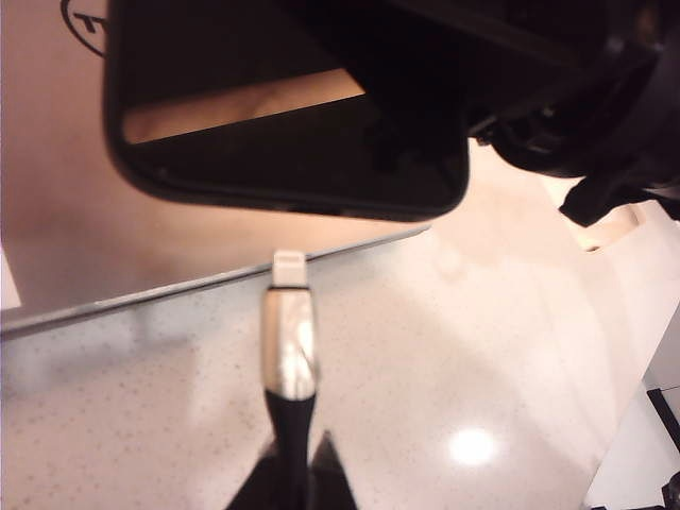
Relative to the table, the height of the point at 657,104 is 16.0 cm.
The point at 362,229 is 2.2 cm above the table.
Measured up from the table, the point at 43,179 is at 2.1 cm.
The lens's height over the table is 16.8 cm.
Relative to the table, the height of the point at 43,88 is 2.1 cm.
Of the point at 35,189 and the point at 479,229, the point at 479,229 is lower.
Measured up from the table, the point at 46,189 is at 2.0 cm.
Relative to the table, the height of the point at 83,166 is 2.1 cm.
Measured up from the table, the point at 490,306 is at 0.0 cm.
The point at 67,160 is 2.1 cm above the table.
